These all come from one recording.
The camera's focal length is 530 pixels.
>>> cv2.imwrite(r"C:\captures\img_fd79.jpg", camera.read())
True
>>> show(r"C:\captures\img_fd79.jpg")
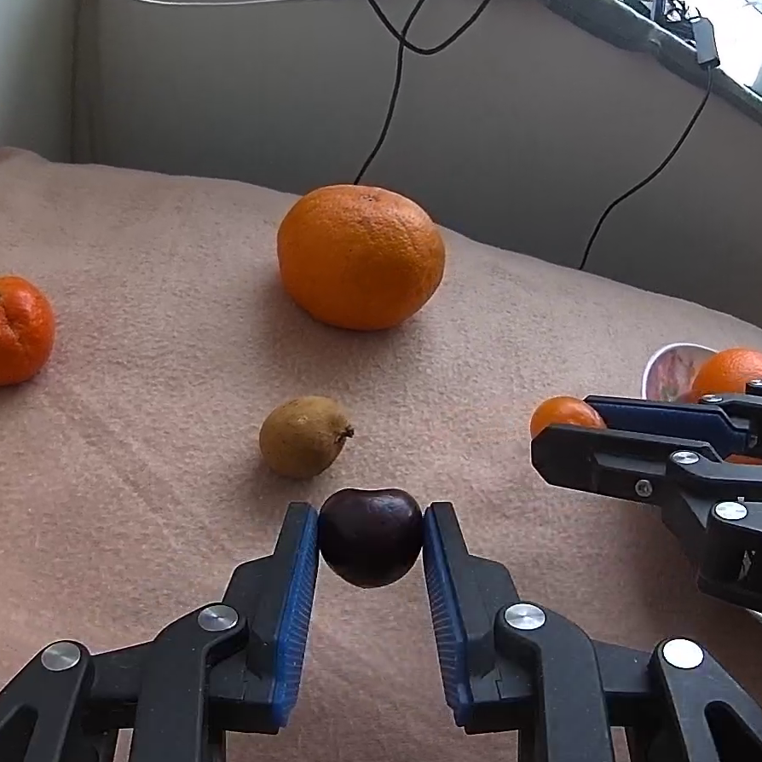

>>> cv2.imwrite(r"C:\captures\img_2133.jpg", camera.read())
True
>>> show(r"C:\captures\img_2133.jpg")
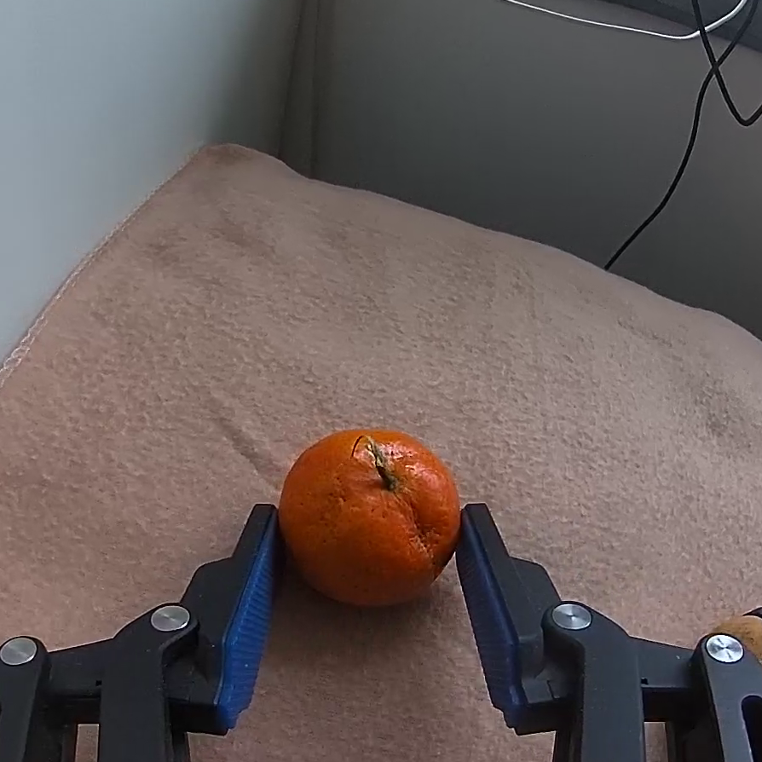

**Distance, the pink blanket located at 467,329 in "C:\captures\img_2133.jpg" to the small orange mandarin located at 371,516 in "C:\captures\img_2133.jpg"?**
Best guess: 3.9 inches.

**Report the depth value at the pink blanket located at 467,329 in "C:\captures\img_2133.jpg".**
Depth: 7.2 inches.

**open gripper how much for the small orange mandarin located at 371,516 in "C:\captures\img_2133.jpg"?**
Just about 1.5 inches.

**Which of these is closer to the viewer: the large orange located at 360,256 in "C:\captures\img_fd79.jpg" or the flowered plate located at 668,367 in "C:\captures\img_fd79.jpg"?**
The large orange is nearer.

